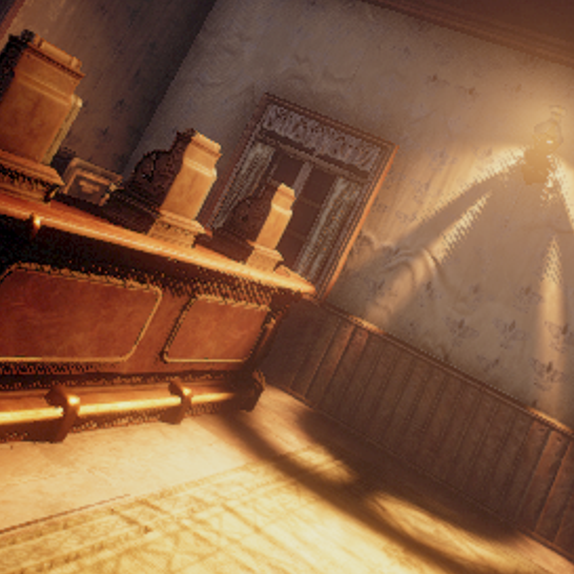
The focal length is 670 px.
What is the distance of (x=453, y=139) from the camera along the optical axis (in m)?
6.00

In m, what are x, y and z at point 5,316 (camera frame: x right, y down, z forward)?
(-1.09, 0.08, 2.95)

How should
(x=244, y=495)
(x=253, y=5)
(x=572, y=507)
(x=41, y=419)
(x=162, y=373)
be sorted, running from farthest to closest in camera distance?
(x=253, y=5) → (x=572, y=507) → (x=162, y=373) → (x=244, y=495) → (x=41, y=419)

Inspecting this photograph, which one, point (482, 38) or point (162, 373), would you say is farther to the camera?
point (482, 38)

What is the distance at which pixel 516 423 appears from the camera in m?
5.54

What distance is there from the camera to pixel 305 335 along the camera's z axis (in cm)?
635

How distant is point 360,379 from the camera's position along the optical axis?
6.10m

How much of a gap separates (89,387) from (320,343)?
285 centimetres

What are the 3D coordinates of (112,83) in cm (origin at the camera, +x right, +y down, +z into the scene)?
(-169, -205, 667)

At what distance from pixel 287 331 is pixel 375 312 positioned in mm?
847

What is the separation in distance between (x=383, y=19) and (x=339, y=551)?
4.90 meters

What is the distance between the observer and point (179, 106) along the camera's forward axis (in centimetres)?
725

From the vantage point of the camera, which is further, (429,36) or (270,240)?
(429,36)

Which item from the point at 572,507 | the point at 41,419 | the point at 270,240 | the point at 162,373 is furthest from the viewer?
the point at 572,507

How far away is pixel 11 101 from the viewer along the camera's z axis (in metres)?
2.66

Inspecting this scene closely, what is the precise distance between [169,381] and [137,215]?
3.76 ft

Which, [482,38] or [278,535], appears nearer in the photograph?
[278,535]

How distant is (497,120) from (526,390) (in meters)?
2.36

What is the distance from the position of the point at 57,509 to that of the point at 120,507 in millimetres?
288

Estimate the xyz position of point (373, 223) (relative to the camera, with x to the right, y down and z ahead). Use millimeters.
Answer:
(824, -616, 6234)

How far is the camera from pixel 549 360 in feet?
18.1

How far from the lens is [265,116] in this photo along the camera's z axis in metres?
6.76

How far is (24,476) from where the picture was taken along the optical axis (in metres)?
3.06
